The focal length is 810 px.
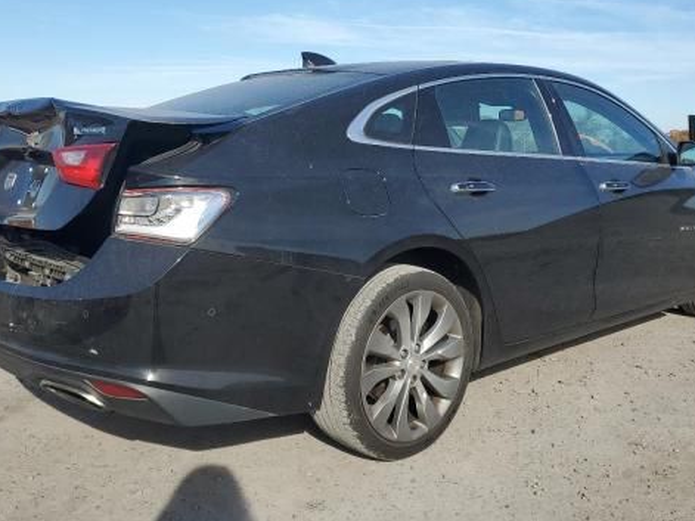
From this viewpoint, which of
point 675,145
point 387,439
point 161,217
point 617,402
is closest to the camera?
point 161,217

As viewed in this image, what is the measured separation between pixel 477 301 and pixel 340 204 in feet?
2.94

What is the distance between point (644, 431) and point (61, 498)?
7.93ft

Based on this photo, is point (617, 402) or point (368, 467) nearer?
point (368, 467)

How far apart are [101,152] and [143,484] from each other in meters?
1.24

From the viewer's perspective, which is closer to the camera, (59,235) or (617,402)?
(59,235)

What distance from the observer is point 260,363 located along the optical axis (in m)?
2.78

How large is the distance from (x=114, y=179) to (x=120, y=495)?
1152mm

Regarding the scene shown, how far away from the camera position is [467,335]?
3.40 m

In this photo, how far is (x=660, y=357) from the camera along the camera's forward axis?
4.58 metres

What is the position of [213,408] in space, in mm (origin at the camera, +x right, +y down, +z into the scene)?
(-450, 495, 2736)

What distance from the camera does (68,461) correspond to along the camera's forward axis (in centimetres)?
327

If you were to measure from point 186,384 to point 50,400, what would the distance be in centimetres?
153

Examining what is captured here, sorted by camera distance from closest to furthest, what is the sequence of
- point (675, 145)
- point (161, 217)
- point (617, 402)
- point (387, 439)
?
1. point (161, 217)
2. point (387, 439)
3. point (617, 402)
4. point (675, 145)

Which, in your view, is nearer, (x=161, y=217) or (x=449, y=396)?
(x=161, y=217)

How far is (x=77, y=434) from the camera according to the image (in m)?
3.52

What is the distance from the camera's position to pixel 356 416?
3.00 meters

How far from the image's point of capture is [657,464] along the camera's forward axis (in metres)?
3.23

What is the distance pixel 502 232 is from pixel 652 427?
3.66 feet

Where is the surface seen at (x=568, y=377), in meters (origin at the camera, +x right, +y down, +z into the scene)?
(1.16, 0.61, 4.23)

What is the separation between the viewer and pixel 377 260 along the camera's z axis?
3005 mm

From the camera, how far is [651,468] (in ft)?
10.5

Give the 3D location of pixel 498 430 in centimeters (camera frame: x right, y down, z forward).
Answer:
(66, 74, 355)
